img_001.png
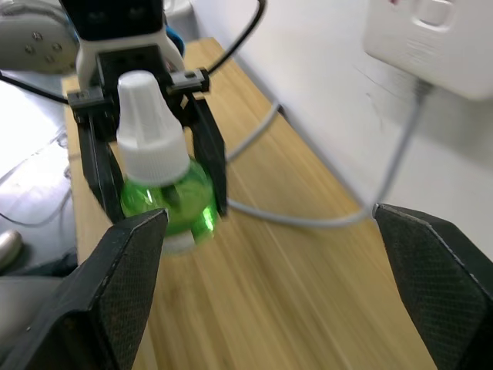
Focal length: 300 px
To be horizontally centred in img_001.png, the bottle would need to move right.
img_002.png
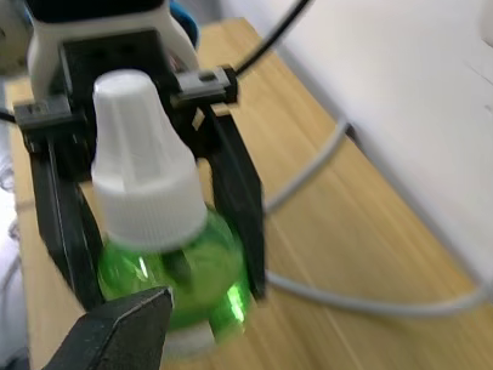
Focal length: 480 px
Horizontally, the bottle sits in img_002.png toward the left.
